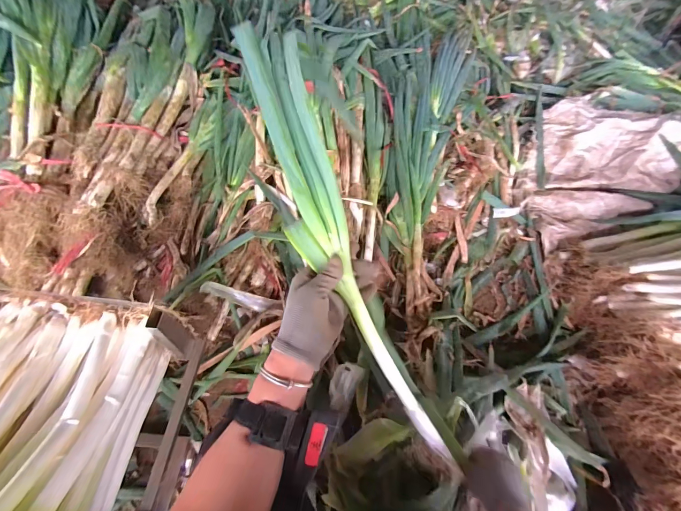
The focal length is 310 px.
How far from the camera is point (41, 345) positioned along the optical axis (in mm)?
485

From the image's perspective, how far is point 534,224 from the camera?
3.209 feet

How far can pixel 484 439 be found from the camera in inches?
21.93

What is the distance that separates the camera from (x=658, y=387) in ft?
2.102

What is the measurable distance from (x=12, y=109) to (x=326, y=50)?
80.6cm

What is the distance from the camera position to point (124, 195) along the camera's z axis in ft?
2.375

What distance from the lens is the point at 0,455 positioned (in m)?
0.404

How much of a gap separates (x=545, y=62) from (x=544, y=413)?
1.395 meters

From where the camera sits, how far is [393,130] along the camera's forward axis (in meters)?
0.972

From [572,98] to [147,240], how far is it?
153.4 centimetres

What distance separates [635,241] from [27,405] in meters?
1.447

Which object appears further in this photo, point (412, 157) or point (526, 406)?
point (412, 157)

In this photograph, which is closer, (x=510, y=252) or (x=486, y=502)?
(x=486, y=502)

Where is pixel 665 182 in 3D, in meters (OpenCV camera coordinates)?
(1.101, -0.246, 1.037)

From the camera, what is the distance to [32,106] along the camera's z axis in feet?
2.514

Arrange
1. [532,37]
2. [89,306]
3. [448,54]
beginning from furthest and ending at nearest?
[532,37] → [448,54] → [89,306]

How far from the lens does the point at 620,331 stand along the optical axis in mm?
740

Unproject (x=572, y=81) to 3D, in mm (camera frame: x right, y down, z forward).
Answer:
(928, -698, 1228)

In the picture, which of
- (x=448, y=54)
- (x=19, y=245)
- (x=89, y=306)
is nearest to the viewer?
(x=89, y=306)

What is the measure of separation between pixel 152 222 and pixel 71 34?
0.617 metres

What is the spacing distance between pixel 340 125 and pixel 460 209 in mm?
449

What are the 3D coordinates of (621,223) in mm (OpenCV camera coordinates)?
(919, -106, 1003)
